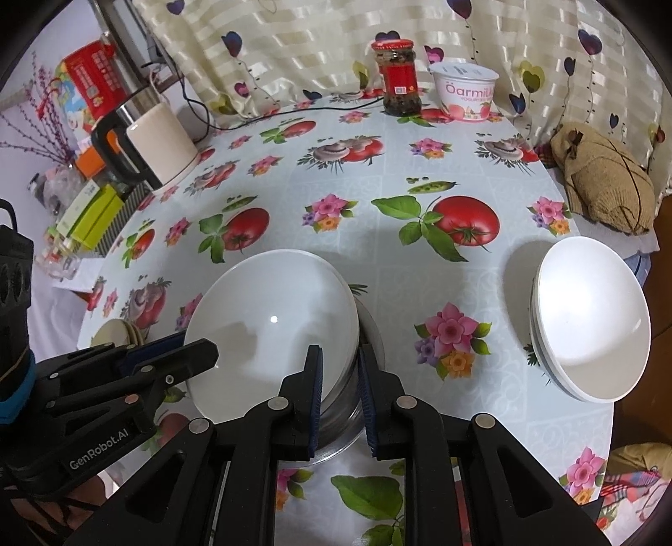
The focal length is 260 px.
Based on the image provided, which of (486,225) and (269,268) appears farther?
(486,225)

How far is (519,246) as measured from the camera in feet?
0.622

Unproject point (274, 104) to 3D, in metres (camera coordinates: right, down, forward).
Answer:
(-0.141, -0.422, 0.483)

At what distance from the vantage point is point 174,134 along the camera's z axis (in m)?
0.388

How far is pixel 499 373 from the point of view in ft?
0.487

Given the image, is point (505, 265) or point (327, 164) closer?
point (505, 265)

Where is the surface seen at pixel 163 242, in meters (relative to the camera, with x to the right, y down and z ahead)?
(-0.270, -0.067, 0.337)

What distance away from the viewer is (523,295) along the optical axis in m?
0.168

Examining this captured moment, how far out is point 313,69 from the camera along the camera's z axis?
0.390 metres

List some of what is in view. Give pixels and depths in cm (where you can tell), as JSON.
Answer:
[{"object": "shiny steel bowl", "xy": [340, 424]}, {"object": "large white ceramic bowl", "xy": [269, 324], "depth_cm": 17.6}]

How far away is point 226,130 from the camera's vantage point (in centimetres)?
53.4

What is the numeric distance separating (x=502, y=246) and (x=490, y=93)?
0.281 meters

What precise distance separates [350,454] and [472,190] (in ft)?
0.888

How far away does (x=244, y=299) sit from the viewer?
0.171 meters

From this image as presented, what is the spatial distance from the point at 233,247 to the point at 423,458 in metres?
0.281

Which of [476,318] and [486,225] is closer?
[476,318]

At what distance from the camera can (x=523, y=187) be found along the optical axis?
22.1cm

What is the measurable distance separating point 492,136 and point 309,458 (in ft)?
1.379
